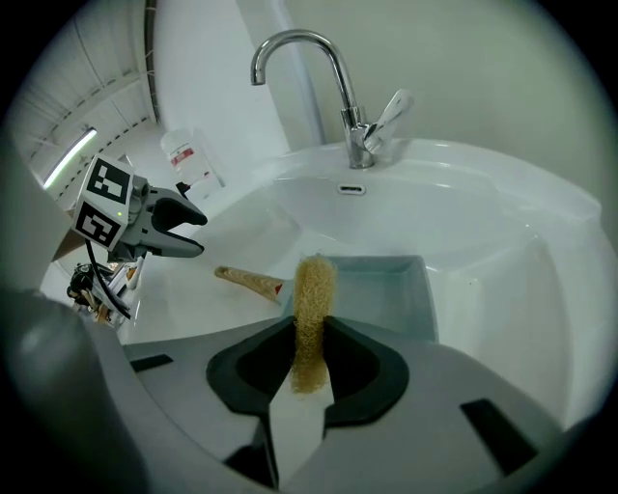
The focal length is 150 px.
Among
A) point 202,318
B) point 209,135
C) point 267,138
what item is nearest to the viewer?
point 202,318

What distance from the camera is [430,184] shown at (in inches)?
6.27

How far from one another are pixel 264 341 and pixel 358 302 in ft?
0.586

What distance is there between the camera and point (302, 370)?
0.299ft

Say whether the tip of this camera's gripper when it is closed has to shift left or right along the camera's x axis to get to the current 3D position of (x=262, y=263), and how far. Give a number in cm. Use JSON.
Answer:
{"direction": "left", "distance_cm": 10.8}

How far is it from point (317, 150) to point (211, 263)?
40.0 cm

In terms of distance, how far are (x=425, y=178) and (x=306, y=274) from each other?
223 mm

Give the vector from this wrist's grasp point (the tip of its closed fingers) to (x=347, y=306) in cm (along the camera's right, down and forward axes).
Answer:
(6.5, 4.0, 10.5)

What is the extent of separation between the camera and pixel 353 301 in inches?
8.41

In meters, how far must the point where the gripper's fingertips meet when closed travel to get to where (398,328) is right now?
0.142

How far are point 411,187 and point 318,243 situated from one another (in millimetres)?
218

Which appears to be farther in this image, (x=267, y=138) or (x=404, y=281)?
(x=267, y=138)

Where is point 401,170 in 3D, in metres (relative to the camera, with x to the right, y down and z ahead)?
(0.153, -0.127, 0.205)

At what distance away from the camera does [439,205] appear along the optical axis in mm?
160

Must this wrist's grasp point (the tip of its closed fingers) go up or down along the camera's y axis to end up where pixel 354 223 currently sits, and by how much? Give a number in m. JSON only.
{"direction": "up", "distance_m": 0.097}

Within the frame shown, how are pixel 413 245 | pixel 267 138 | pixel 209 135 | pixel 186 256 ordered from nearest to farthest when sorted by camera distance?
pixel 186 256 < pixel 413 245 < pixel 267 138 < pixel 209 135

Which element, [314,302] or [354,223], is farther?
[354,223]

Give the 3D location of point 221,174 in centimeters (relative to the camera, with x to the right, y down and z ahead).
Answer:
(-66.8, -54.8, 94.7)

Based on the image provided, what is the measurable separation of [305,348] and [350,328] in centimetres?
4.0

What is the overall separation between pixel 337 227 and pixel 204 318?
0.355 metres

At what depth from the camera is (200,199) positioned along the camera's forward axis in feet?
3.286

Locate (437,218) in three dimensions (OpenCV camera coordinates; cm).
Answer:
(18.6, -4.0, 16.9)

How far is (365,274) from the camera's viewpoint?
0.241 metres

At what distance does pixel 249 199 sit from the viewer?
40.2cm

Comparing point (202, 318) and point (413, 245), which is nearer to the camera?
point (413, 245)

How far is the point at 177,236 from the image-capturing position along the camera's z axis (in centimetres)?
17.1

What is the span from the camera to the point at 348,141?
0.747 ft
